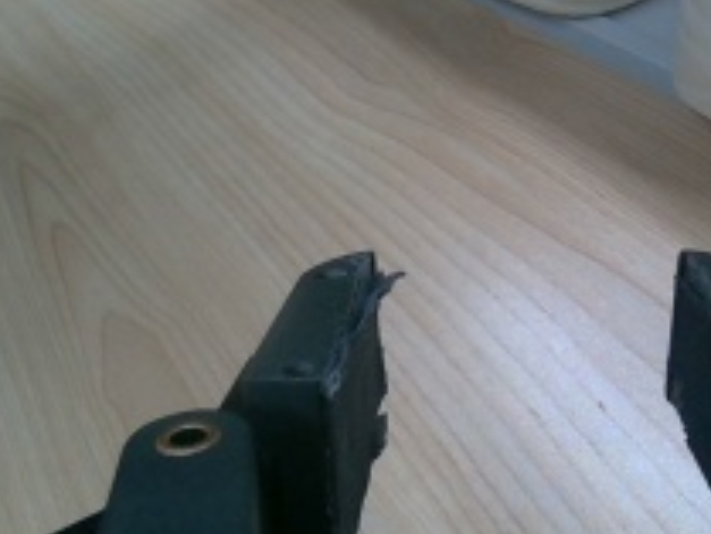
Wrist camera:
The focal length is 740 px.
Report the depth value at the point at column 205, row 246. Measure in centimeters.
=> 26.9
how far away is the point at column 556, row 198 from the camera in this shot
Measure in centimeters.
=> 22.6
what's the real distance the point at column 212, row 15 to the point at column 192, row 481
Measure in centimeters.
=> 32.3
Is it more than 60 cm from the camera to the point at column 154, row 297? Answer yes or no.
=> no
